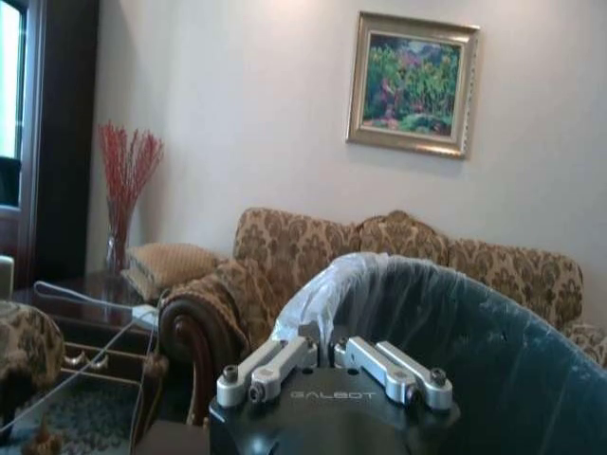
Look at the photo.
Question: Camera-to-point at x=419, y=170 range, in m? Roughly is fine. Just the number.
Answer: 2.1

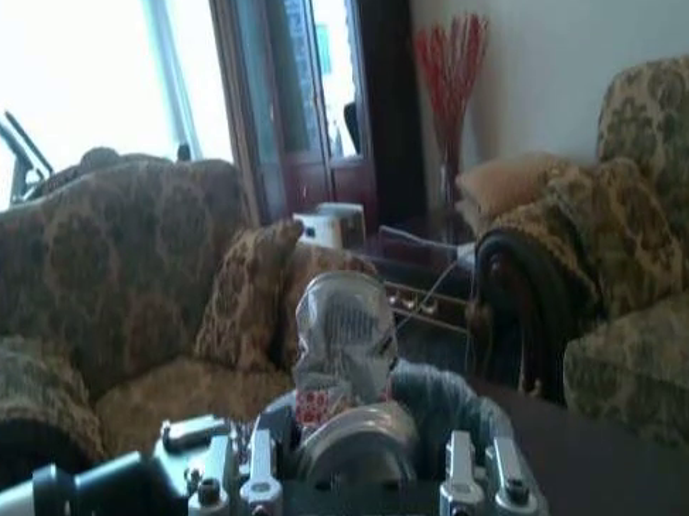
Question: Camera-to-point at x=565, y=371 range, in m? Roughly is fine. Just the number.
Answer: 1.4

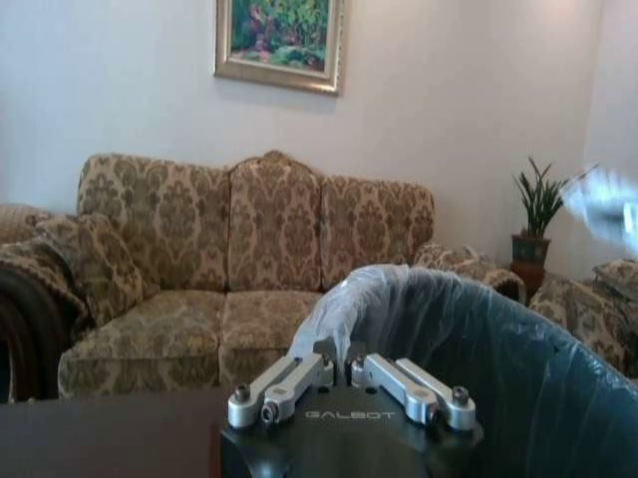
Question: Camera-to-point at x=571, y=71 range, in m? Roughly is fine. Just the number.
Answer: 2.7

